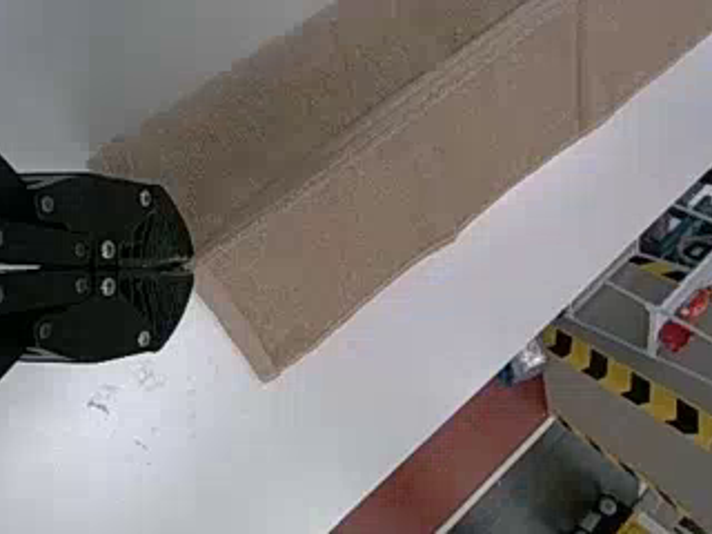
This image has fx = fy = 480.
Q: dist the spot at (675, 448) to the spot at (252, 348), in millimetres? A rough figure will do.
A: About 2309 mm.
Q: Compute the depth of the spot at (423, 294) in camera coordinates. (in millimetres) A rough figure will do.
A: About 452 mm.
Q: Please report the distance between the lens and the spot at (537, 486). (in millimetres) A rough figure will do.
A: About 3269 mm.
Q: What's the depth to the spot at (363, 161), in millimetres? A rough figure will do.
A: About 347 mm.
Q: For the spot at (550, 421) and the spot at (252, 348), whose distance to the camera is larger?
A: The spot at (550, 421).
Q: How long would a straight line from the spot at (441, 183) to the spot at (423, 294) be, in millimetres? A rough figure will do.
A: About 111 mm.
